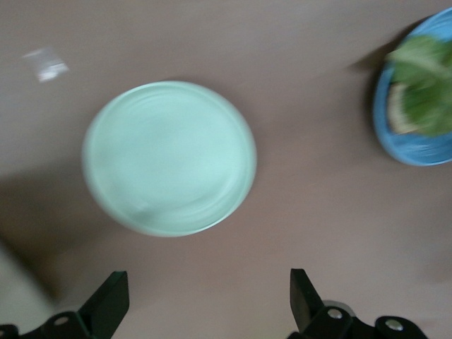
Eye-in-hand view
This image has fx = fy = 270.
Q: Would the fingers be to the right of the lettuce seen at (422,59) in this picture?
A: No
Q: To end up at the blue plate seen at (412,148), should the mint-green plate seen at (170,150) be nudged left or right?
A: Right
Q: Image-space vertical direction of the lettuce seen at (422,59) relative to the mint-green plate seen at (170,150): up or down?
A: Up
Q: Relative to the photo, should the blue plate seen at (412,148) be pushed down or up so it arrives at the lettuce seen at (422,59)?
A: Up
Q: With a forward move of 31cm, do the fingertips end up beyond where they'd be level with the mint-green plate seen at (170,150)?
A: Yes
